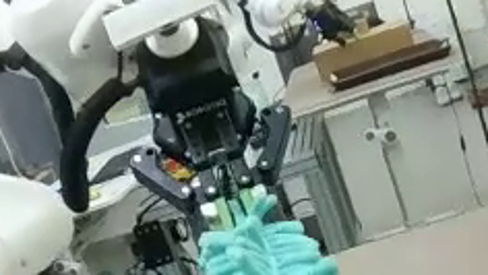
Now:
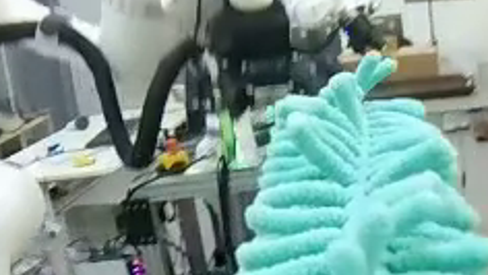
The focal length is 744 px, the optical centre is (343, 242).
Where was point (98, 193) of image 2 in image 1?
[110, 225]
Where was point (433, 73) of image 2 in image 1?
[409, 44]
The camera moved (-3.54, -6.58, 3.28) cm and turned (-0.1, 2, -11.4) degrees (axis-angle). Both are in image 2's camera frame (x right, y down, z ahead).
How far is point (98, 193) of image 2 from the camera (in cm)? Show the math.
In image 1: (110, 225)
Lens distortion: too large to triangulate
Depth: about 233.8 cm
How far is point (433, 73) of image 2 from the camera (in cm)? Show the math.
In image 1: (409, 44)
Lens distortion: too large to triangulate
Depth: about 225.3 cm
